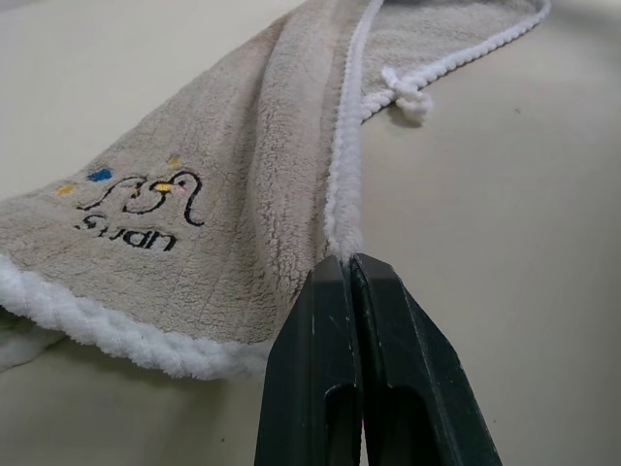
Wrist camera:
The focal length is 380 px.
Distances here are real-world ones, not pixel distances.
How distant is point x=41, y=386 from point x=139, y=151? 10.7 centimeters
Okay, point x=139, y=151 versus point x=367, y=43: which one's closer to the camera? point x=139, y=151
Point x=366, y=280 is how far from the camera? 7.7 centimeters
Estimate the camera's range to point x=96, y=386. 11.0 centimeters
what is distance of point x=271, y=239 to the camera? 11.2 centimeters
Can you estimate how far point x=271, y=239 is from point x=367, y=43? 19.1 centimeters
